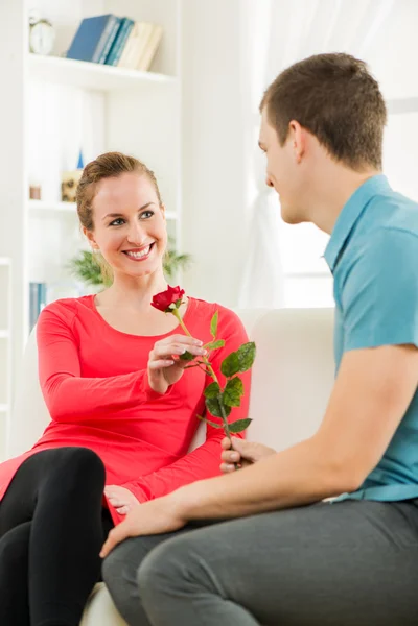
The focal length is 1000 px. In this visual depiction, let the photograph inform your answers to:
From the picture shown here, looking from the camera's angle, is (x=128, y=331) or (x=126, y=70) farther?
(x=126, y=70)

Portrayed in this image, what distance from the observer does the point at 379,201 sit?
1.48 meters

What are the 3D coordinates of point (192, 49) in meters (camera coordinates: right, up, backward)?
(-0.08, 1.32, -5.00)

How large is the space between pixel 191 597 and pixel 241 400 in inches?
35.9

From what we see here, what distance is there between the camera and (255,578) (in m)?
1.34

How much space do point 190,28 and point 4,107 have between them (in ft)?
3.60

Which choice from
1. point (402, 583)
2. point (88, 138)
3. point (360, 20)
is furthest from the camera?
point (88, 138)

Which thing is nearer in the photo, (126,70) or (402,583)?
(402,583)

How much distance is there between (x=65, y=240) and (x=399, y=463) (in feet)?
12.0

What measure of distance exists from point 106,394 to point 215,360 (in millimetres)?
270

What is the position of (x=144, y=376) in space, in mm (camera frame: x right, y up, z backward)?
(-132, -130, -2064)

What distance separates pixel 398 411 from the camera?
1348 mm

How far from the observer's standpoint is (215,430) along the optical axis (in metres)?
2.24

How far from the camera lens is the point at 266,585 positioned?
4.39 ft

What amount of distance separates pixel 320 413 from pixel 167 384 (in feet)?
1.21

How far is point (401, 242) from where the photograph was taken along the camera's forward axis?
54.8 inches

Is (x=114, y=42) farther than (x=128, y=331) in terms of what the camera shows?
Yes

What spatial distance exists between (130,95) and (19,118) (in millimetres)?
801

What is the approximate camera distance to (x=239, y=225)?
4.78 meters

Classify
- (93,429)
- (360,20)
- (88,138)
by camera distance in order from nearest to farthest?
(93,429) < (360,20) < (88,138)

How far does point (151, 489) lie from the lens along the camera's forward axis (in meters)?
2.09

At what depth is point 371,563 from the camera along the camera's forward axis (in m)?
1.35

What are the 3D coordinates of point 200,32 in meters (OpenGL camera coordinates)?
(-0.04, 1.39, -4.96)
